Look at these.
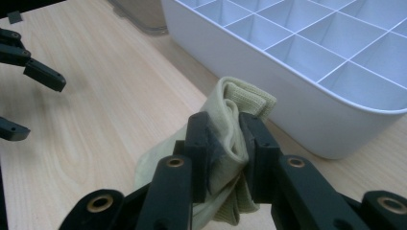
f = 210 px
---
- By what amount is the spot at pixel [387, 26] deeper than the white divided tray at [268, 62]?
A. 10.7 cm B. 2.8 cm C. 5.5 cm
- A.
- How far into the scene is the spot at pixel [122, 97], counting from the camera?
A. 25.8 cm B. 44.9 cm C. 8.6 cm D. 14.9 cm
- A.
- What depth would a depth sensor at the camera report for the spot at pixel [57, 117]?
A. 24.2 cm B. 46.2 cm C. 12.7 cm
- A.
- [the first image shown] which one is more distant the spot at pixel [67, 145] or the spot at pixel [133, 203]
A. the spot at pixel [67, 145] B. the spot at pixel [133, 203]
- A.
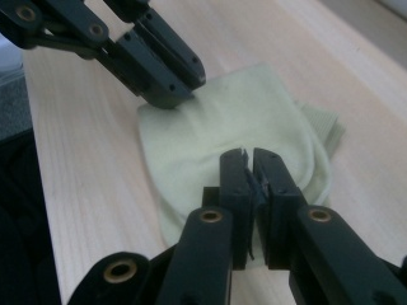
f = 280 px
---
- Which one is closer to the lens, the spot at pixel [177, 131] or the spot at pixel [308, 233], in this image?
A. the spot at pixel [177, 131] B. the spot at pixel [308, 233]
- B.
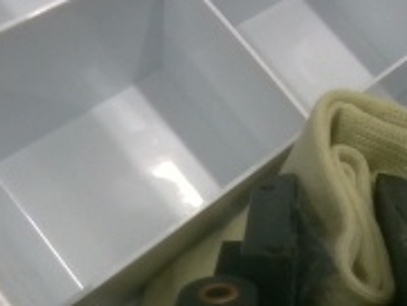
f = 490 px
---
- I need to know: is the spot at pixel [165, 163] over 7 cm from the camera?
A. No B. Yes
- B.
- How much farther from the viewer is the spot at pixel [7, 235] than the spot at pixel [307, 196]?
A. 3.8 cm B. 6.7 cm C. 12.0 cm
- B.
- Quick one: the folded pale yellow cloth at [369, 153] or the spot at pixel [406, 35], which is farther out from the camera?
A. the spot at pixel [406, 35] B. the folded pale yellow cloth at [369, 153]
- A.
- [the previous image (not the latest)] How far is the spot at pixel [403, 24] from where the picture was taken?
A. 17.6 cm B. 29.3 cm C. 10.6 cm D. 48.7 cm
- A.
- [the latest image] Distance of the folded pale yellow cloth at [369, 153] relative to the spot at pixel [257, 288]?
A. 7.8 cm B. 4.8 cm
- B.
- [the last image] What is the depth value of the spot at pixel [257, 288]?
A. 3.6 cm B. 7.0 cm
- B.
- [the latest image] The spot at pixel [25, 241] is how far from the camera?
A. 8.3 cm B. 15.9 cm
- B.
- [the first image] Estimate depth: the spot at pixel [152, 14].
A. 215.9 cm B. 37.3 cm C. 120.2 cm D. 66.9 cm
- B.
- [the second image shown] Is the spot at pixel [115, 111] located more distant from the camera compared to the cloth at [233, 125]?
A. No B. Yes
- B.
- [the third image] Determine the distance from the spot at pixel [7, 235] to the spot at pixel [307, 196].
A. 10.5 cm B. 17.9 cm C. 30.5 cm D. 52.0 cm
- A.
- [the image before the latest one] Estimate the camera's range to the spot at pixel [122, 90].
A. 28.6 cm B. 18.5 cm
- B.
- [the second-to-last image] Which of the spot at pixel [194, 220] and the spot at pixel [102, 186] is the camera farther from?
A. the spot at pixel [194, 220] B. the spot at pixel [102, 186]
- B.
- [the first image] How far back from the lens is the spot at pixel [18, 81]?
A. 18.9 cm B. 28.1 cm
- B.
